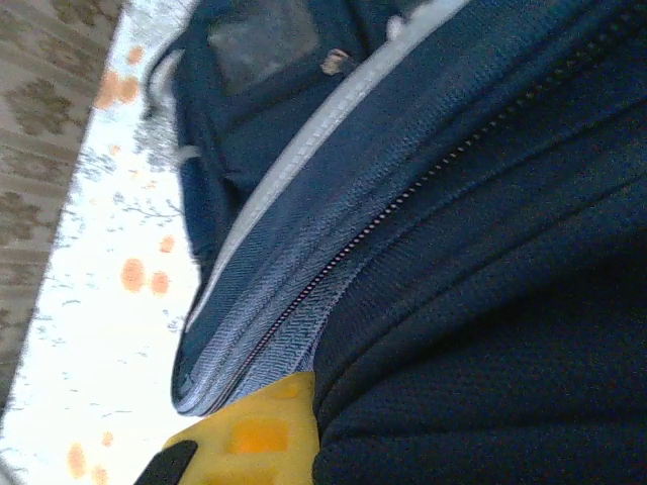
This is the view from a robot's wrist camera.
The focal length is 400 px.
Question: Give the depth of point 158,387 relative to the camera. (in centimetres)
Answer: Around 36 centimetres.

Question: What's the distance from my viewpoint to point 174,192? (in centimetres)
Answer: Around 38 centimetres.

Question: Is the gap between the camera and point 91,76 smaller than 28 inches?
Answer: Yes.

